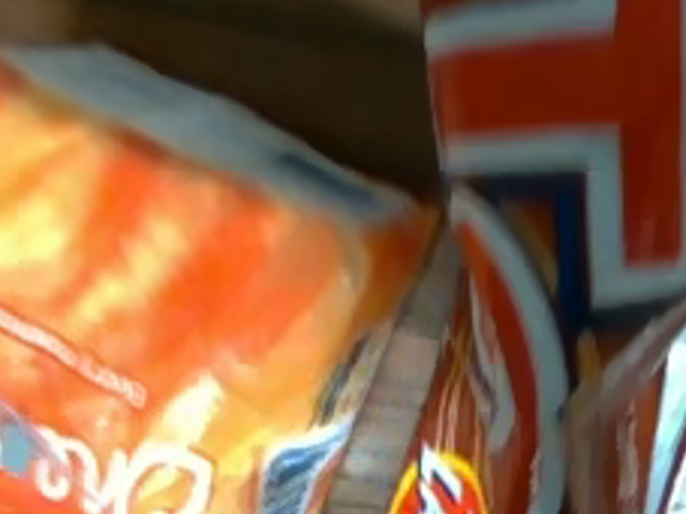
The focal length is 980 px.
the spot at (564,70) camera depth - 0.066 m.
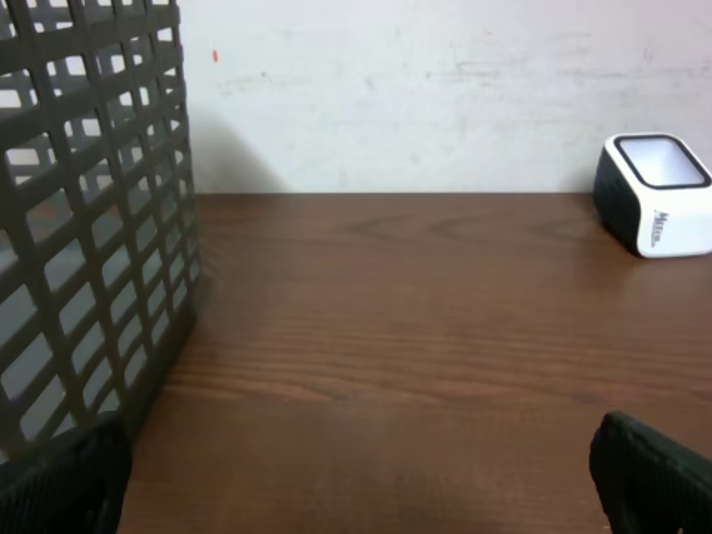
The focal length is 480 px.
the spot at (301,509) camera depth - 0.259 m.
